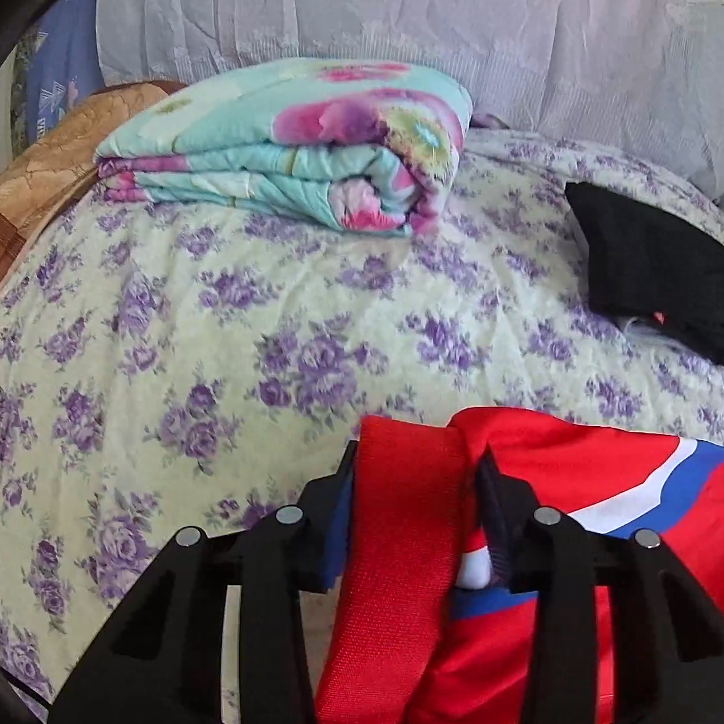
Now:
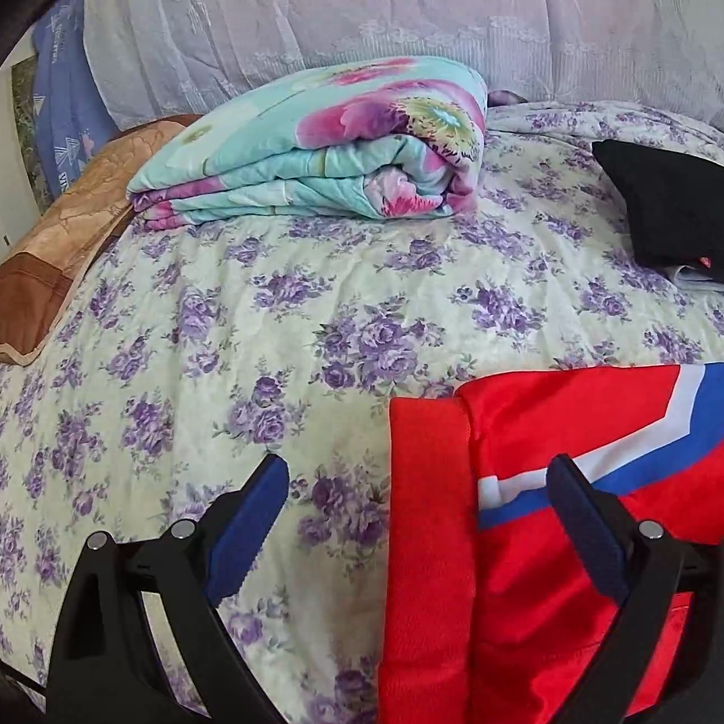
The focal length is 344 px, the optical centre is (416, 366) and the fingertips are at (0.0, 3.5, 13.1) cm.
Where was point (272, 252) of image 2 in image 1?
[224, 248]
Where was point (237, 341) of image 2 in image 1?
[176, 340]
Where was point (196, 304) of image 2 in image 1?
[140, 293]
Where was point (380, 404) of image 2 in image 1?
[314, 430]
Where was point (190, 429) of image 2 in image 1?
[120, 430]
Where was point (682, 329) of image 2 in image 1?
[625, 381]
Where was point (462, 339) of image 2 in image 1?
[404, 371]
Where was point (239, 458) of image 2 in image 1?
[169, 470]
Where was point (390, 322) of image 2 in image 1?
[333, 342]
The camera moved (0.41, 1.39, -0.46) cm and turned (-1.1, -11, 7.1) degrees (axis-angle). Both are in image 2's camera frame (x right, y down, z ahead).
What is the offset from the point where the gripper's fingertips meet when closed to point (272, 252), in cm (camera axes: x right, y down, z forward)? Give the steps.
Same point in image 1: (224, 248)
Lens distortion: too large to triangulate
Estimated depth ≈ 26.8 cm
Right of the camera ≈ -12.5 cm
Down from the camera ≈ -9.8 cm
From the fingertips = (right, down, depth) - fingertips = (-12.5, -9.8, 26.8) - (0.0, 3.5, 13.1) = (-12.5, -13.3, 13.7) cm
Between the fingers? no
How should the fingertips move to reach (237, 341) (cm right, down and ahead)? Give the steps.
Same point in image 1: (176, 340)
Lens distortion: too large to triangulate
Estimated depth ≈ 20.9 cm
Right of the camera ≈ -12.1 cm
Down from the camera ≈ -1.7 cm
From the fingertips = (right, down, depth) - fingertips = (-12.1, -1.7, 20.9) - (0.0, 3.5, 13.1) = (-12.1, -5.2, 7.8) cm
Between the fingers? no
